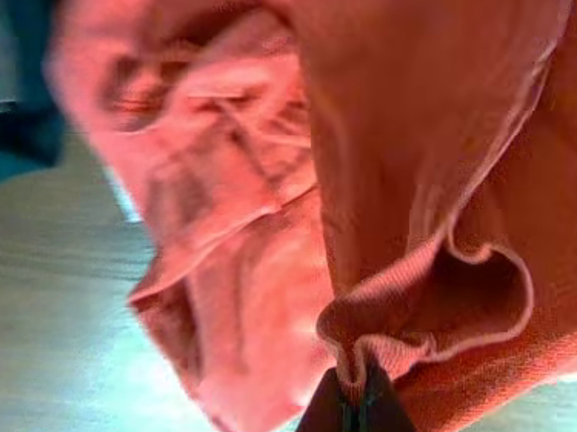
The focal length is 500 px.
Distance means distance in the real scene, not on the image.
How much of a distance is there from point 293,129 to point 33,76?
0.112 m

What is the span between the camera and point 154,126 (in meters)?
0.222

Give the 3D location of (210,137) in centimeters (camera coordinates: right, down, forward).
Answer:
(-3.3, -3.4, 22.3)

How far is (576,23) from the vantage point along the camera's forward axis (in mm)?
180

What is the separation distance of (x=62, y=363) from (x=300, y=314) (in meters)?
0.195

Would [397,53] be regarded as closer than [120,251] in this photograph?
Yes

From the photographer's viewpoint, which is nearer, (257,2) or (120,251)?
(257,2)

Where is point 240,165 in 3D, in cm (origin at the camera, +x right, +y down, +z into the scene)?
(-2.0, -2.2, 22.4)

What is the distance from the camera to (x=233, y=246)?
244 mm

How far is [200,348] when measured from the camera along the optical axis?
255 mm

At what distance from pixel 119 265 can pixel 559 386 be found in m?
0.259

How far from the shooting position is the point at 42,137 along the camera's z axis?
0.787 feet

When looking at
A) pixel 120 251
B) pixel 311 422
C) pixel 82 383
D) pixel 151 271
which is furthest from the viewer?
pixel 82 383

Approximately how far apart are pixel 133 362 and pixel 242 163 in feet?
0.598

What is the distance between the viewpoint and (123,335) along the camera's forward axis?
0.330 meters

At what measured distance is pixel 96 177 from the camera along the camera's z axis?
28.2 centimetres

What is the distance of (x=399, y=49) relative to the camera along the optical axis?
191 millimetres

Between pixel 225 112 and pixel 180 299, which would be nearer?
pixel 225 112

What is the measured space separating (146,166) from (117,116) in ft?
0.082

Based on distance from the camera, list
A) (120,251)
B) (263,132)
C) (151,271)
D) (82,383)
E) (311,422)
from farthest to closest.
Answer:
(82,383)
(120,251)
(151,271)
(263,132)
(311,422)

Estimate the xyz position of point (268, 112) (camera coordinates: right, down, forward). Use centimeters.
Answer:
(-0.8, -4.3, 21.4)

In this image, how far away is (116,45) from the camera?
22.1 centimetres

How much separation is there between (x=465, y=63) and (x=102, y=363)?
0.294 metres
